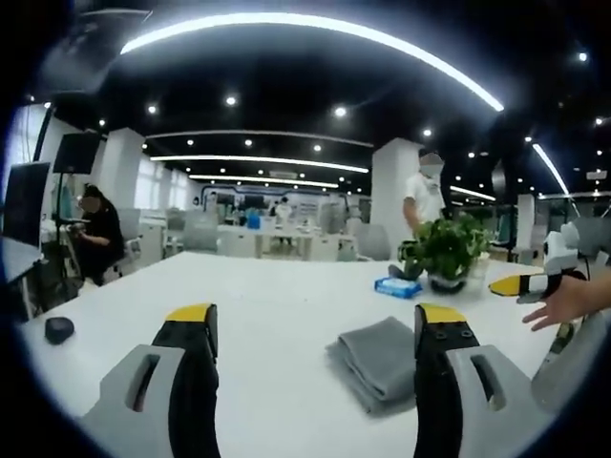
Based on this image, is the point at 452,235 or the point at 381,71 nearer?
the point at 452,235

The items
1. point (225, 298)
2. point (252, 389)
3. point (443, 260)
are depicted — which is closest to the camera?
point (252, 389)

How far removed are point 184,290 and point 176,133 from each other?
14.649 feet

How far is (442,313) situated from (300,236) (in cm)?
301.8

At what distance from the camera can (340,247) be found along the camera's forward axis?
127.03 inches

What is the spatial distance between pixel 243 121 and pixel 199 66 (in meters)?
1.648

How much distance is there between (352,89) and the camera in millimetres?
2685

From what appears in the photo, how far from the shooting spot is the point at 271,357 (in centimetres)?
30.1

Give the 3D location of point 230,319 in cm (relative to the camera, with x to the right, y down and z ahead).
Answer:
(-20.2, 23.9, 42.2)

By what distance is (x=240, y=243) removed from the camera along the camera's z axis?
8.627ft

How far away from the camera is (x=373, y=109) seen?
3.120 metres

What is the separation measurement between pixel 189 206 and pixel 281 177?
118.09 inches

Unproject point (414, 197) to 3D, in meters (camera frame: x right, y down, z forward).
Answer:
(0.928, -0.220, 1.692)

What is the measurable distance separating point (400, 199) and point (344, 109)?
6.025 ft

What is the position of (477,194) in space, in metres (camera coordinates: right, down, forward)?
(5.160, -0.842, 4.790)

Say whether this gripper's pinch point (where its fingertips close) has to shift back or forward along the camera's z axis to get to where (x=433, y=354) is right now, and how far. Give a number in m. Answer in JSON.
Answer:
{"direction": "back", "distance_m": 0.065}

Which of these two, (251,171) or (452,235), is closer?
(452,235)

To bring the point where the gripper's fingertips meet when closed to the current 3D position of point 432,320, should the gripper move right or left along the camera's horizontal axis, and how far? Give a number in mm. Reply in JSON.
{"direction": "right", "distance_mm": 65}

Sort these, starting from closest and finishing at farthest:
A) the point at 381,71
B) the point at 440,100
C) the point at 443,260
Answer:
the point at 443,260 → the point at 381,71 → the point at 440,100

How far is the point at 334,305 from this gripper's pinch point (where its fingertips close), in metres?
0.500

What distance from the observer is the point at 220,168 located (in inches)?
220.44

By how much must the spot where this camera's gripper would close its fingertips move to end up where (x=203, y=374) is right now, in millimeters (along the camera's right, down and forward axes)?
(-45, 16, -66)

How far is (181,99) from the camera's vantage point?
2.502 m

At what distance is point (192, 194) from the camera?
5.548 m

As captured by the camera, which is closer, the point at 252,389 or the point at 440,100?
the point at 252,389

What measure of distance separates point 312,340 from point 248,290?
339 millimetres

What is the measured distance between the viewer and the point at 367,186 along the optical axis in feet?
19.657
